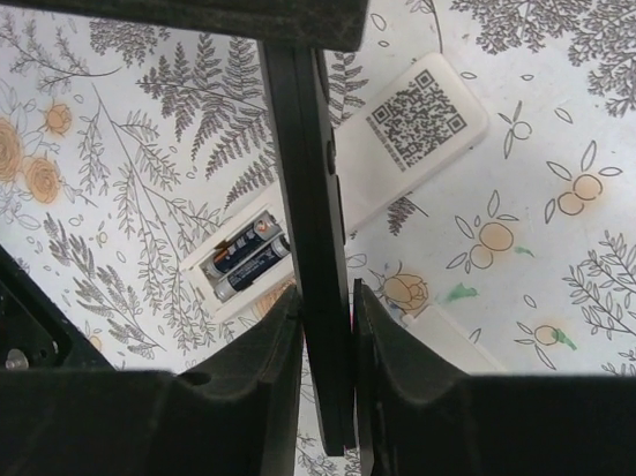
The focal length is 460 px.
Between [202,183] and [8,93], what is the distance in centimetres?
15.2

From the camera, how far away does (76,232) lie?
0.27 metres

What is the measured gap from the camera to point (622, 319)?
162mm

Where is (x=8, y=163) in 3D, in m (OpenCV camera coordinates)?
(-0.194, -0.047, 0.288)

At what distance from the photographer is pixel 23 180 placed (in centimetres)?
28.5

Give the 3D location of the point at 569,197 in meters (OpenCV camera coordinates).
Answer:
(0.093, -0.015, 0.164)

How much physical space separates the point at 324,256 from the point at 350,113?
0.347ft

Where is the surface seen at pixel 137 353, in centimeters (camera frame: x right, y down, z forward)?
(-10.3, 6.6, 26.4)

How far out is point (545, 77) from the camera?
0.16 meters

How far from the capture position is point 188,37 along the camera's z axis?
222mm

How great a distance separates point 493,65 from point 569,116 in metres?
0.03

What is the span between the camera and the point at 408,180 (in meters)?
0.17

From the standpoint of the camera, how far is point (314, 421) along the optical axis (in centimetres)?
22.2

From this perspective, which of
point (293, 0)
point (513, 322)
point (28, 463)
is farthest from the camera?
point (513, 322)

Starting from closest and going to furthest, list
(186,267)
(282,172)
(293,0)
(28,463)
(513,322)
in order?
(28,463) < (293,0) < (282,172) < (513,322) < (186,267)

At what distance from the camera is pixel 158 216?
0.24 metres

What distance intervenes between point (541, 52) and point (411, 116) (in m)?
0.05

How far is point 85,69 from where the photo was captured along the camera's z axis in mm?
252

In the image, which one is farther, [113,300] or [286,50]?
[113,300]

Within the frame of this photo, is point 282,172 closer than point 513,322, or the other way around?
point 282,172

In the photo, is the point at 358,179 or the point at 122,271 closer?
the point at 358,179

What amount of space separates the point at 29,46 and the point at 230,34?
262 millimetres

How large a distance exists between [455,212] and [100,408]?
166mm
